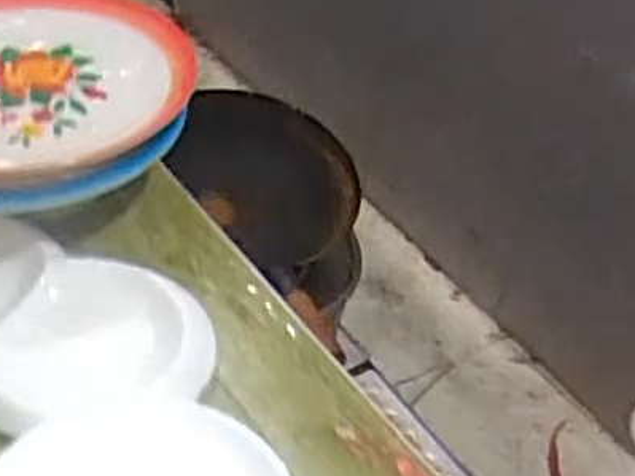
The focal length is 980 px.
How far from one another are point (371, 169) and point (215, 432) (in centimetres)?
151.0

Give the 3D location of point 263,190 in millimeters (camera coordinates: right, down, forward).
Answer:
(-78, -67, 1403)

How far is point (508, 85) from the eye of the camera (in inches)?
61.20

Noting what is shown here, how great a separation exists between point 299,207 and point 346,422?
30.95 inches

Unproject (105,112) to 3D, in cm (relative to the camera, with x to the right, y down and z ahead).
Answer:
(-16.8, -10.0, 77.2)

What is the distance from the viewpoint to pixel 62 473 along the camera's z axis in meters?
0.48

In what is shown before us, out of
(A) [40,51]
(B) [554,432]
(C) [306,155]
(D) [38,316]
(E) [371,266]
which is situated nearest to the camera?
(D) [38,316]

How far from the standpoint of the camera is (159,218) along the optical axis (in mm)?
791

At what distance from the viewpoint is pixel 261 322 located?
703 mm

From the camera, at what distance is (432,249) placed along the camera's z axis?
1.94 m

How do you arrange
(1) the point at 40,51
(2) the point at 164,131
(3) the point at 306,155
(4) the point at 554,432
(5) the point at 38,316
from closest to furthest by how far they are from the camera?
1. (5) the point at 38,316
2. (2) the point at 164,131
3. (1) the point at 40,51
4. (3) the point at 306,155
5. (4) the point at 554,432

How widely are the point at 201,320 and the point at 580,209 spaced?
3.752 feet

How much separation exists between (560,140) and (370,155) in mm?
451

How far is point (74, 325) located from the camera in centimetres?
66.3

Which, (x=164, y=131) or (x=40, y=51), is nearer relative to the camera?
(x=164, y=131)

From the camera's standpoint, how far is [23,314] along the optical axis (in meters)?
0.67

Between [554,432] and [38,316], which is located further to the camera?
[554,432]

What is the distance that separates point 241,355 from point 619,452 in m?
1.05

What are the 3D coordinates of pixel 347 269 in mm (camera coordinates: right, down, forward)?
(38, 43, 1319)

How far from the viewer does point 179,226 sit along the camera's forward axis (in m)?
0.79

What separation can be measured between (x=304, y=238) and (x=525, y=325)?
0.62 meters

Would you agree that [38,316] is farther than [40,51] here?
No

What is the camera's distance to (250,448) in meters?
0.49
